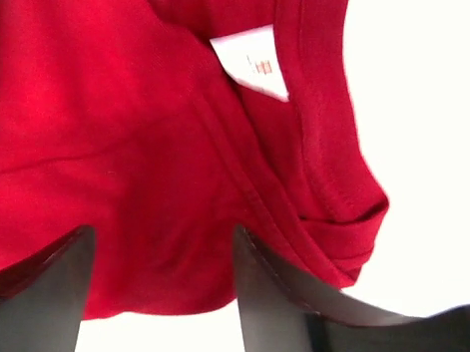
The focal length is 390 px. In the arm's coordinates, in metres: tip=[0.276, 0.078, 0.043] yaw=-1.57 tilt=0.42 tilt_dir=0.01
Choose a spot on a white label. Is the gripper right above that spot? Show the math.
White label: at (245, 53)
Where the gripper would land: (165, 200)
Error right in the image ≈ 0.030 m
Error up in the image ≈ 0.064 m
Image right, in the arm's axes = (cos(yaw), sin(yaw)) = (cos(-1.57), sin(-1.57)) = (0.001, -1.000)
Image up, in the arm's axes = (-sin(yaw), cos(yaw)) = (1.000, 0.001)
Move = error right · image right + error up · image up = 0.030 · (0.001, -1.000) + 0.064 · (1.000, 0.001) = (0.064, -0.030) m
Goal = tip + move = (0.276, 0.078) + (0.064, -0.030) = (0.340, 0.048) m
Distance to move = √(0.064² + (-0.030)²) = 0.071 m
Lined up (within 0.02 m)? 0.071 ≥ 0.02, so no
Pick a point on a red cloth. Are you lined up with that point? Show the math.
Red cloth: at (46, 92)
Where the gripper would land: (165, 200)
Error right in the image ≈ -0.045 m
Error up in the image ≈ 0.049 m
Image right, in the arm's axes = (cos(yaw), sin(yaw)) = (cos(-1.57), sin(-1.57)) = (0.001, -1.000)
Image up, in the arm's axes = (-sin(yaw), cos(yaw)) = (1.000, 0.001)
Move = error right · image right + error up · image up = -0.045 · (0.001, -1.000) + 0.049 · (1.000, 0.001) = (0.049, 0.045) m
Goal = tip + move = (0.276, 0.078) + (0.049, 0.045) = (0.325, 0.123) m
Distance to move = √(0.049² + 0.045²) = 0.067 m
Lined up (within 0.02 m)? 0.067 ≥ 0.02, so no
